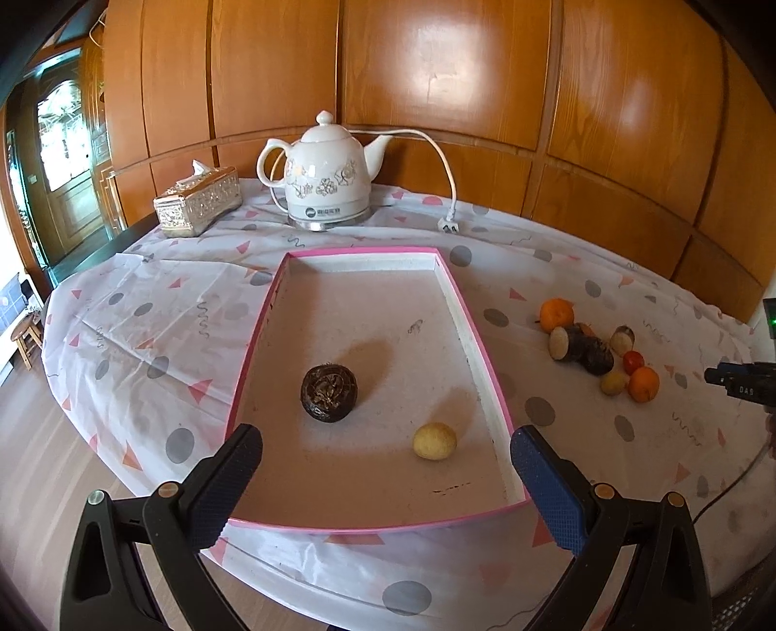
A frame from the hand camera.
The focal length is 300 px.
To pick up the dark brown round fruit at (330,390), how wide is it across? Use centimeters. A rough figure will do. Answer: About 4 cm.
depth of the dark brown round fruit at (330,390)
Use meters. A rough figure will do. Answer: Looks like 0.20 m.
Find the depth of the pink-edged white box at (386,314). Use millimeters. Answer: I'd estimate 302 mm.
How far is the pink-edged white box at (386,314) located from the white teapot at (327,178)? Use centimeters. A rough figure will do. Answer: Roughly 26 cm in a straight line.
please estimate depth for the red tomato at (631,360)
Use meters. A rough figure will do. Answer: Roughly 0.26 m.
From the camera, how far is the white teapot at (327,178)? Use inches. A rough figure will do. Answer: About 16 in.
